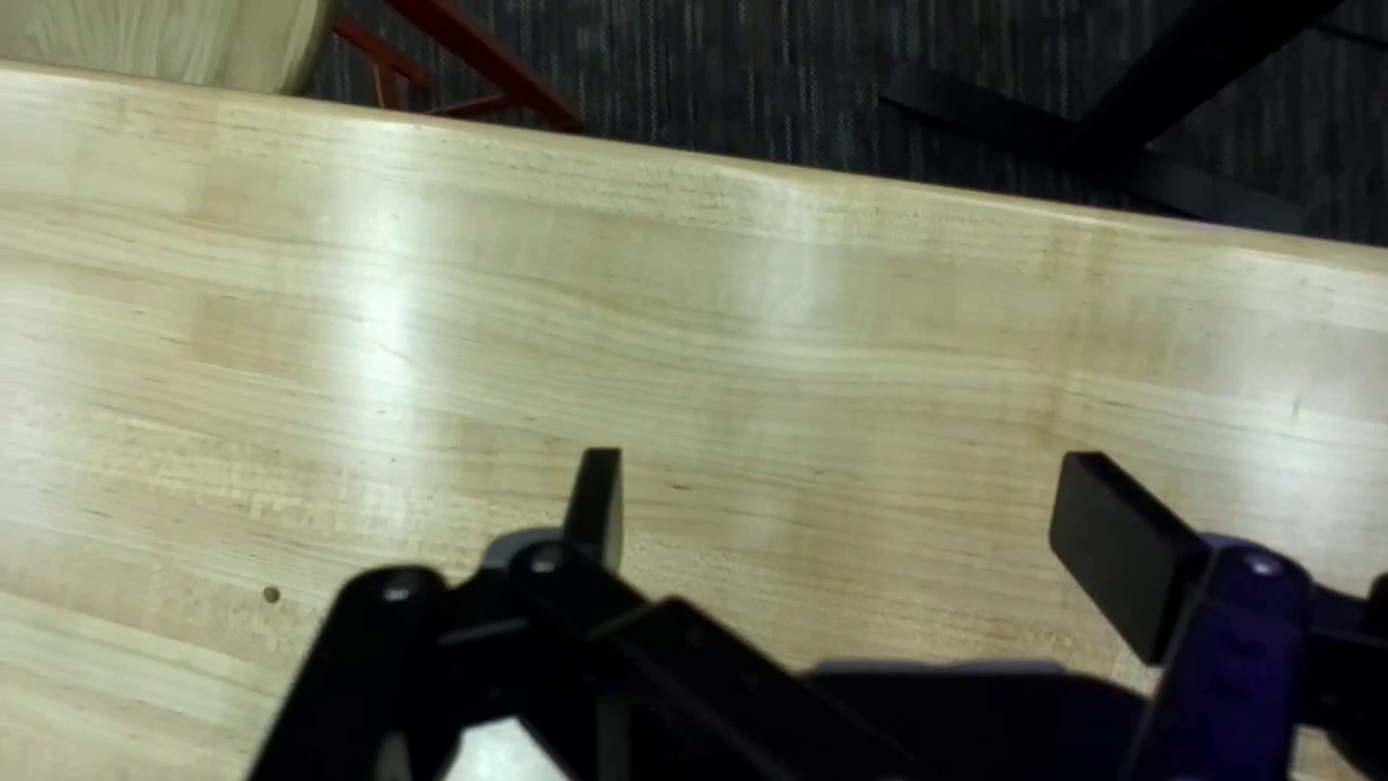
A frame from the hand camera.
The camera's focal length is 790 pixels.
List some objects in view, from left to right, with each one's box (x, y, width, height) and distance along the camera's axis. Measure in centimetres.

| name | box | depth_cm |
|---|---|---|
| red metal frame | [333, 0, 250, 132] | 109.7 |
| black metal table leg | [882, 0, 460, 233] | 70.6 |

